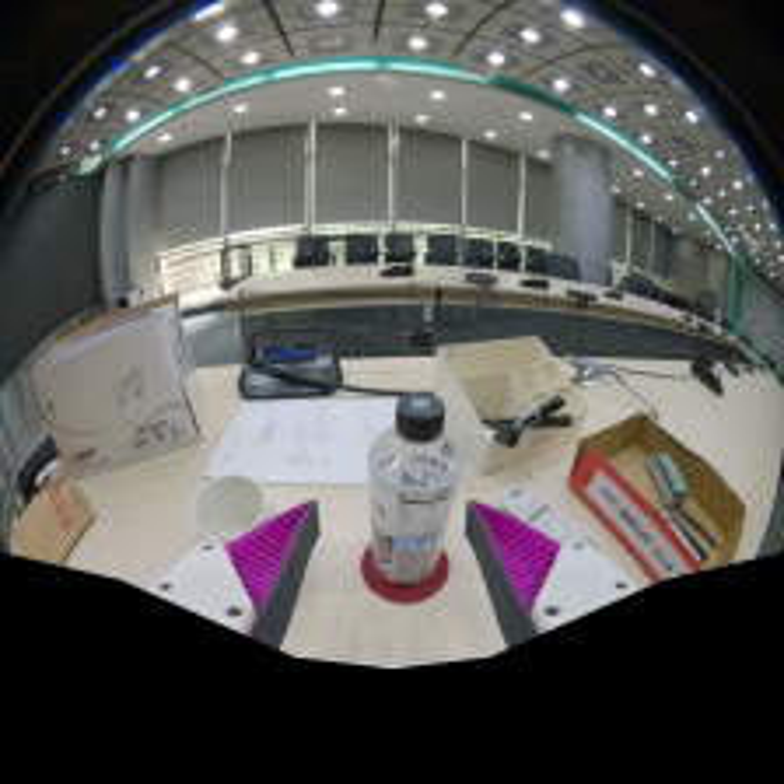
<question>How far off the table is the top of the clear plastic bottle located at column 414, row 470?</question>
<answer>Its top is 0.194m up.</answer>
